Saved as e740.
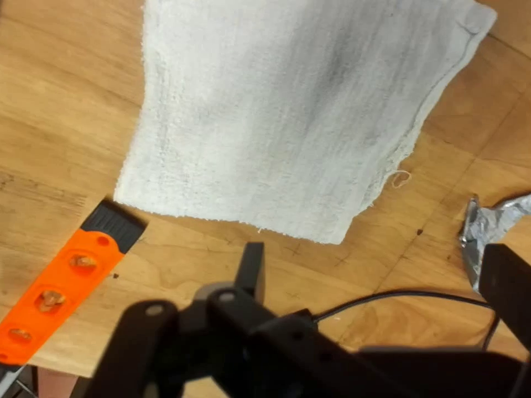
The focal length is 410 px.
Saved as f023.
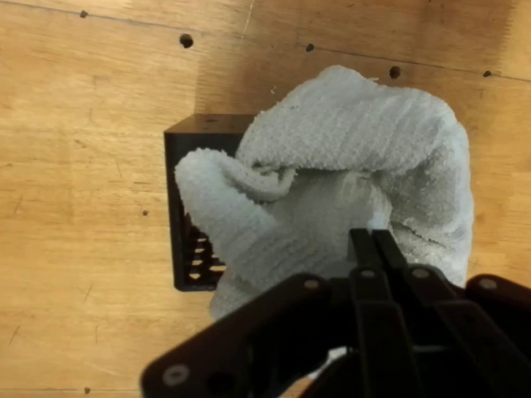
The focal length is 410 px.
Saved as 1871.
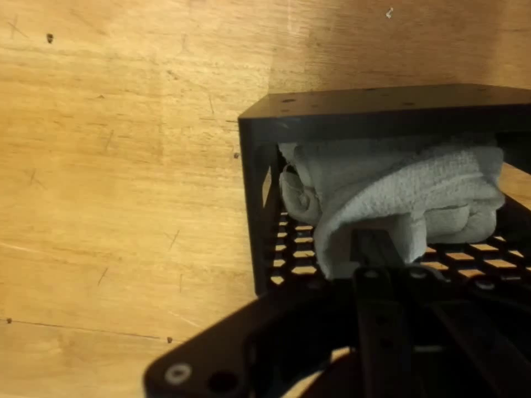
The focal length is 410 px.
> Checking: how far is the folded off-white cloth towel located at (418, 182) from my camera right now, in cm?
18.1
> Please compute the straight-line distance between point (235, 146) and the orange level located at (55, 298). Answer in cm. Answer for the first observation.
21.8
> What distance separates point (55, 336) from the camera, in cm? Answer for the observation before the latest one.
35.0
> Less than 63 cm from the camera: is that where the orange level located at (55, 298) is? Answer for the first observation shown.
Yes
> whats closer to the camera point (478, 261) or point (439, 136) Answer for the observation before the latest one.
point (439, 136)
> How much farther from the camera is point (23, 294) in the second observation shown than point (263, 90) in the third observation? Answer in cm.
6.1
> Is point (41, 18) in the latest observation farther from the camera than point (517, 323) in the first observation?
Yes
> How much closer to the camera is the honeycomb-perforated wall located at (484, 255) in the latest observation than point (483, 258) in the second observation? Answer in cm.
16.1
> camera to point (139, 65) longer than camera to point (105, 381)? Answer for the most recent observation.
No
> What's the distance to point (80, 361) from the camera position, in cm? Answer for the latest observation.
36.4
